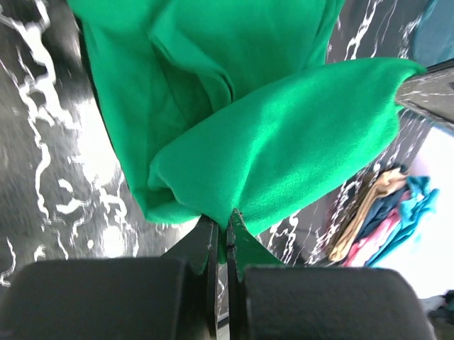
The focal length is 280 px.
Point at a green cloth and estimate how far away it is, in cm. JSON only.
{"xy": [228, 116], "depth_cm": 16.7}
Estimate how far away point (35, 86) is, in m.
0.17
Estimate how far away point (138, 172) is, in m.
0.22
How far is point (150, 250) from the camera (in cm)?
29.8
